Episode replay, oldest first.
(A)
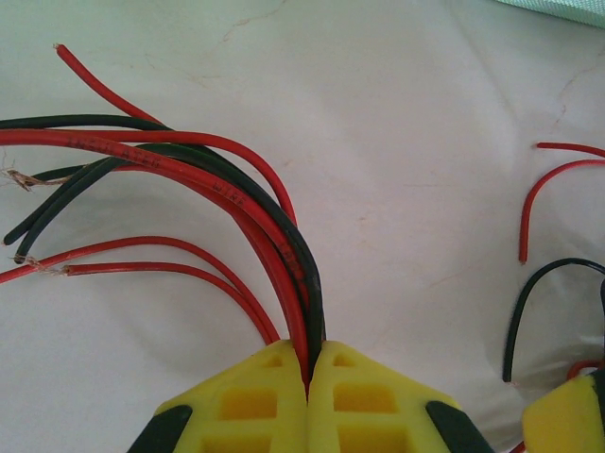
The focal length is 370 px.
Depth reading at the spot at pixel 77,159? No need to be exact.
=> 6 inches
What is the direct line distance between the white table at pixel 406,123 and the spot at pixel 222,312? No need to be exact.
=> 5 inches
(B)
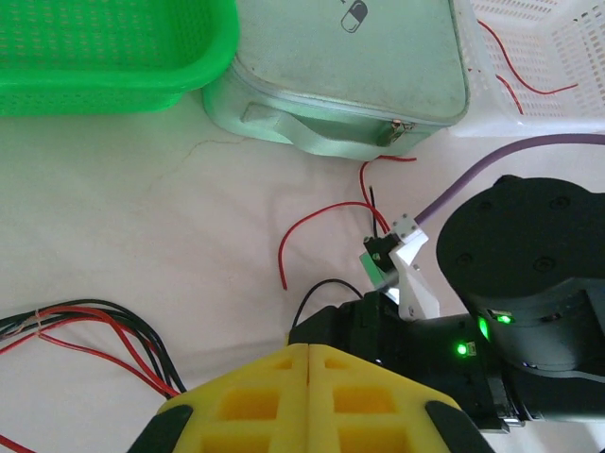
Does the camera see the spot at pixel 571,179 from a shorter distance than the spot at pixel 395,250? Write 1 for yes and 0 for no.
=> 0
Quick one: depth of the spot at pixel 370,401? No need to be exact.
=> 3 inches
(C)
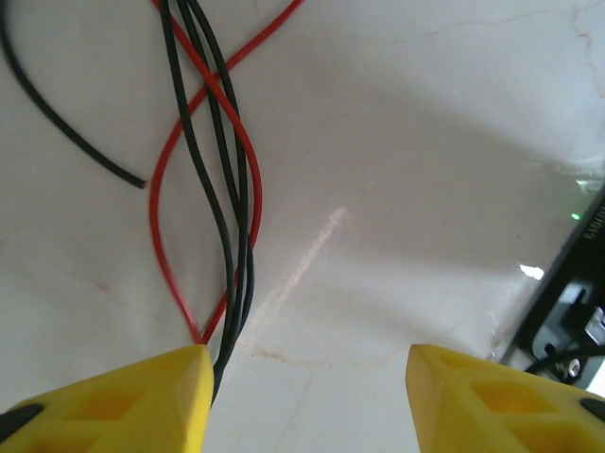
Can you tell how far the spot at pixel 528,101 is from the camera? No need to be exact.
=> 8 inches
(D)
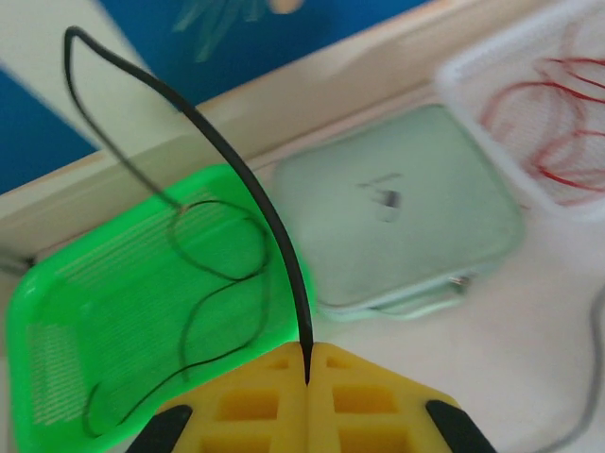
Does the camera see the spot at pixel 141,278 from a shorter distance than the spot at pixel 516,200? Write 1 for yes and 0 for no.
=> 0
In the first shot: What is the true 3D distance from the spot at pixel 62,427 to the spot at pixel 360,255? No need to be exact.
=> 5 inches
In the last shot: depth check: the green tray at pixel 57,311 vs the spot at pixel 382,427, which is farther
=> the green tray at pixel 57,311
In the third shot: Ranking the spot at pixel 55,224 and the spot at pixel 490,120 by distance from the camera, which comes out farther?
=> the spot at pixel 490,120
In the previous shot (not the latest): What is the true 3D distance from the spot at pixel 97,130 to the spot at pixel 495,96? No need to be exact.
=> 7 inches
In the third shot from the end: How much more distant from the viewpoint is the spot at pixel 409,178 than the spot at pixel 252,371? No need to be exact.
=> 14 inches
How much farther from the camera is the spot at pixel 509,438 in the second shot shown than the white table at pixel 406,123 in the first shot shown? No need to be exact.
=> 8 inches
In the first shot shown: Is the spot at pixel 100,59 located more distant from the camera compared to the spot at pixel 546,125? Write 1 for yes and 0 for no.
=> 0
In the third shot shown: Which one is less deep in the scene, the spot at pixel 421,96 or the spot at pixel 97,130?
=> the spot at pixel 97,130
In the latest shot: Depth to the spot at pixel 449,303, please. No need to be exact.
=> 17 inches
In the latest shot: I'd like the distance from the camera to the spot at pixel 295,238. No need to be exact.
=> 17 inches
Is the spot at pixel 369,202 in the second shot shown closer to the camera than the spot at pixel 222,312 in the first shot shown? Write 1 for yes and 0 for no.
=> 0
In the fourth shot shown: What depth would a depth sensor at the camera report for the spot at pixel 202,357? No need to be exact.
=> 20 inches
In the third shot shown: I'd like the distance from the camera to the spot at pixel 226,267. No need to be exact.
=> 6 inches
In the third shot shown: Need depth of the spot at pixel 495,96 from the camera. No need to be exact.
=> 7 inches
